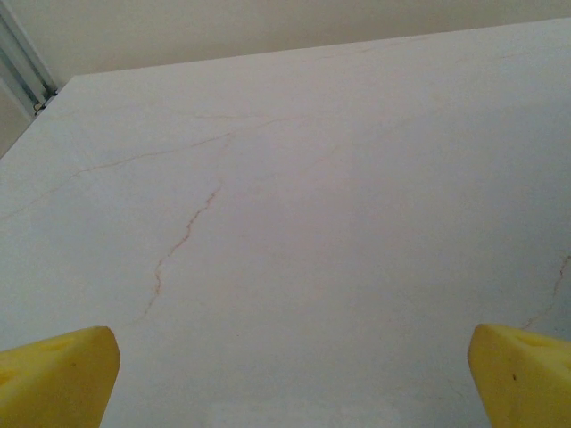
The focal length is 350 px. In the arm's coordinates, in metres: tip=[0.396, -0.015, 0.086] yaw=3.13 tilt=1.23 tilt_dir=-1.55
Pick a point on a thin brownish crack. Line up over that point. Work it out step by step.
Thin brownish crack: at (179, 244)
Where the gripper would land: (308, 419)
Offset right in the picture ≈ -0.075 m
Offset up in the picture ≈ 0.098 m
Picture right, in the arm's axes = (cos(yaw), sin(yaw)) = (cos(3.13), sin(3.13)) = (-1.000, 0.012)
Picture up, in the arm's axes = (-sin(yaw), cos(yaw)) = (-0.012, -1.000)
Move = offset right · picture right + offset up · picture up = -0.075 · (-1.000, 0.012) + 0.098 · (-0.012, -1.000) = (0.074, -0.099) m
Goal = tip + move = (0.396, -0.015) + (0.074, -0.099) = (0.470, -0.114) m
Distance to move = √(0.074² + (-0.099)²) = 0.124 m
Lined up before the move (within 0.02 m)? 0.124 ≥ 0.02, so no
